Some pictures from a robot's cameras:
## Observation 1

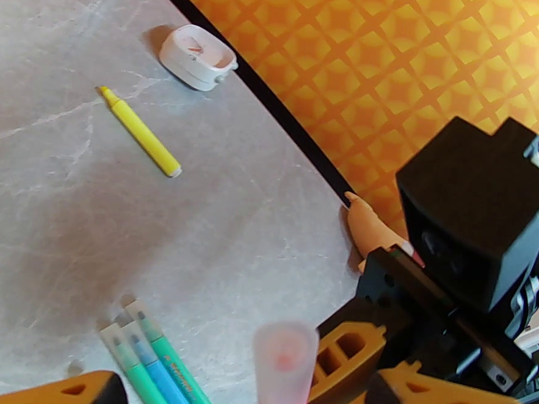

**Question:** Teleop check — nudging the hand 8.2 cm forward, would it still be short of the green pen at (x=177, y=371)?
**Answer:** Yes.

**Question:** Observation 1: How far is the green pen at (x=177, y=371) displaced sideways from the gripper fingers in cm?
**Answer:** left by 3.5

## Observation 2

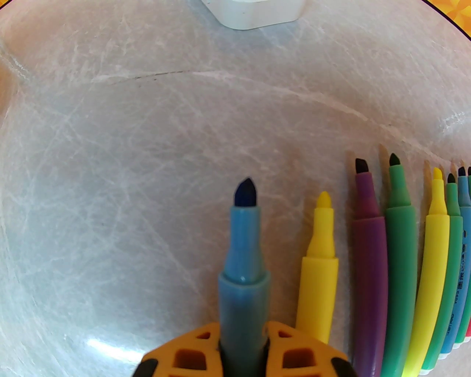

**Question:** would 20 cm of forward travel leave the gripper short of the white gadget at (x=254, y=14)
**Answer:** No.

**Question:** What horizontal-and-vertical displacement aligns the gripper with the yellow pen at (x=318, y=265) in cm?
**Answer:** right by 2.8 / up by 2.3

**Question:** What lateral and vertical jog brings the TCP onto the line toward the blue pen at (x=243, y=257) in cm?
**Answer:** left by 0.1 / up by 4.5

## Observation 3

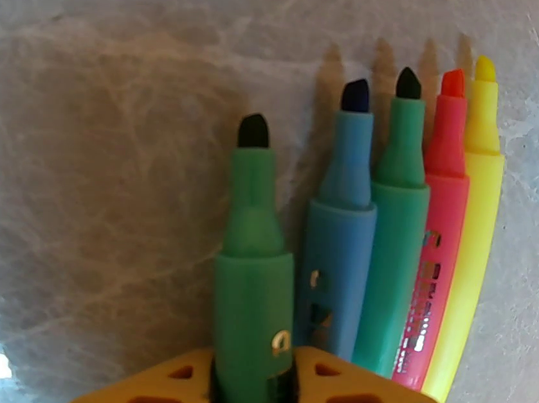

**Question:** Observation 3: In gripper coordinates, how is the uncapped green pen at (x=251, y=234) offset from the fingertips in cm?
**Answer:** left by 0.1 / up by 3.7 / back by 0.0

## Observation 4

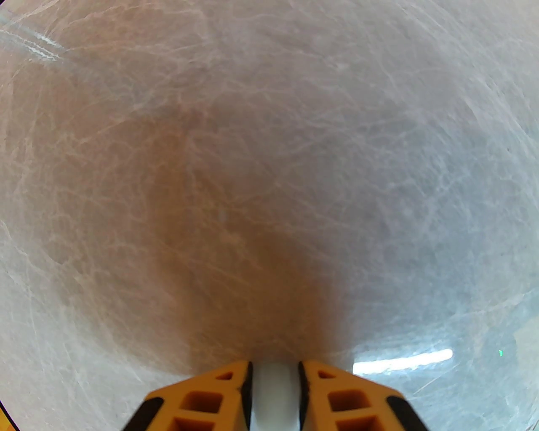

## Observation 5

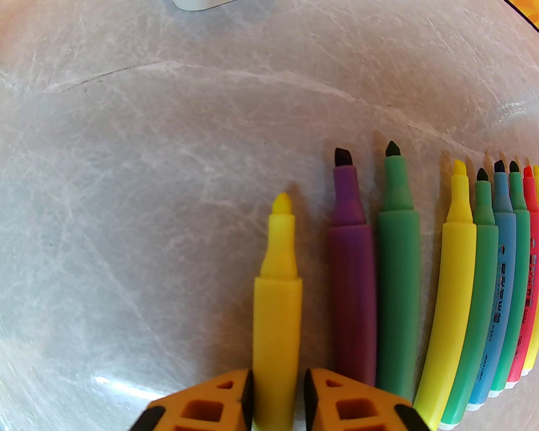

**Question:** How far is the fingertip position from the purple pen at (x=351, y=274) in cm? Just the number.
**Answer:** 4.2

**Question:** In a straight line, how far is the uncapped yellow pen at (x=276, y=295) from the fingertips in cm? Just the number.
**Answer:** 3.2

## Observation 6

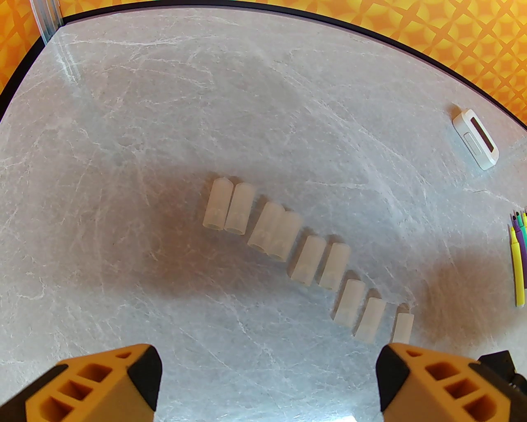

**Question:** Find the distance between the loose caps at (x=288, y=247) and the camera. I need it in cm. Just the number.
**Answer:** 20.4

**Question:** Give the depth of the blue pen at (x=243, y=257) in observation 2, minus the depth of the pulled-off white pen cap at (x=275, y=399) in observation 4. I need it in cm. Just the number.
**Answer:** -3.4

